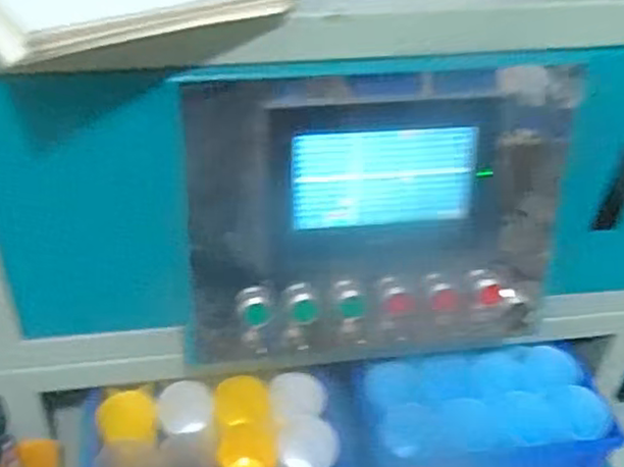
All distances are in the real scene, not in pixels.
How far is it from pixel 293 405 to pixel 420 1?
0.446 m

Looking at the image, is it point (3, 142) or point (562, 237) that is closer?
point (3, 142)

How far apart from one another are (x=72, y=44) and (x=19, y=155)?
0.161 metres

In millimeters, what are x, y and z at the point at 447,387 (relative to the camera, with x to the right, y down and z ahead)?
(157, 181, 830)

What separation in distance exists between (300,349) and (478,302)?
177mm

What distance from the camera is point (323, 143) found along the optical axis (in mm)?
595

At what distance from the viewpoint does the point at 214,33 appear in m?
0.574

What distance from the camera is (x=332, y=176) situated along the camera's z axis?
0.604 meters

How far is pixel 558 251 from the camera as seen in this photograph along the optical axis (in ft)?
2.317

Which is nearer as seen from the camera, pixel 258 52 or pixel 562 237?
pixel 258 52

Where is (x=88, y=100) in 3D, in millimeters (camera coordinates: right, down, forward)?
(-188, -112, 578)

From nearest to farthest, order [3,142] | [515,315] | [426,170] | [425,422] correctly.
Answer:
[3,142], [426,170], [515,315], [425,422]

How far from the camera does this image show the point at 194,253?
0.619 metres

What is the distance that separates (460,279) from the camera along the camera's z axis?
67.5cm

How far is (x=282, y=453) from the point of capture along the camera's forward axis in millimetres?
778

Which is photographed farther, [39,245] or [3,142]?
[39,245]

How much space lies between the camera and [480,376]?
83.5 cm

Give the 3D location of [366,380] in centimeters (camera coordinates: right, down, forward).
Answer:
(6.3, 17.3, 82.2)

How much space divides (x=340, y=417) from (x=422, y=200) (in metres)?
0.297

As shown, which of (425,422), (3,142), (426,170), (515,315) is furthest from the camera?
(425,422)

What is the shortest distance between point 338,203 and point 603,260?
0.316m

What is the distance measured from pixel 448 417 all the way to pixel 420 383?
4.9cm

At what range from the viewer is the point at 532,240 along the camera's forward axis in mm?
685
